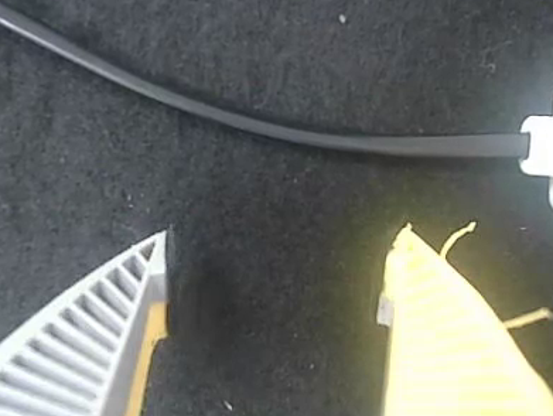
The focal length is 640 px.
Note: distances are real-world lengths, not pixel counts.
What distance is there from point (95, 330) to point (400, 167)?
7.0 centimetres

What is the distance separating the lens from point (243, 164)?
13.2cm

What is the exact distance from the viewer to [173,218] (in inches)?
5.18

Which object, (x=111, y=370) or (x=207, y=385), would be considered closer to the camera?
(x=111, y=370)

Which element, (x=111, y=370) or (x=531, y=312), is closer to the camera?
(x=111, y=370)

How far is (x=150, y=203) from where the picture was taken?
131 mm

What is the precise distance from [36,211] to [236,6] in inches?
2.33

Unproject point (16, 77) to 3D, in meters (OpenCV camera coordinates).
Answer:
(-0.053, -0.027, 0.128)

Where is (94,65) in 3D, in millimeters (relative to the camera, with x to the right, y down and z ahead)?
(-37, -29, 128)

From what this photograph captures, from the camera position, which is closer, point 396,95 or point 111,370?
point 111,370

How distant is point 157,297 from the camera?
11.1 centimetres

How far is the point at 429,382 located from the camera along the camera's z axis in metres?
0.09

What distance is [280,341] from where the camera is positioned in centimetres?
13.5

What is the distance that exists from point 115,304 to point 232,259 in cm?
3.3

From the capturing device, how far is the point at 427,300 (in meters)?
0.10

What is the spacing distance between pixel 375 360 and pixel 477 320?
0.04 meters

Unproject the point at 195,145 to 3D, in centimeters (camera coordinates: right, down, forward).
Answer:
(-1.7, -1.3, 13.1)

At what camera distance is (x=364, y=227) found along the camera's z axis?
13.5 cm

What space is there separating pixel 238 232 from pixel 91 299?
3.8 cm

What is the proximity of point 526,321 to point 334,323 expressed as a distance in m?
0.04

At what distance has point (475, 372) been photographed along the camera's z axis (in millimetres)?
90
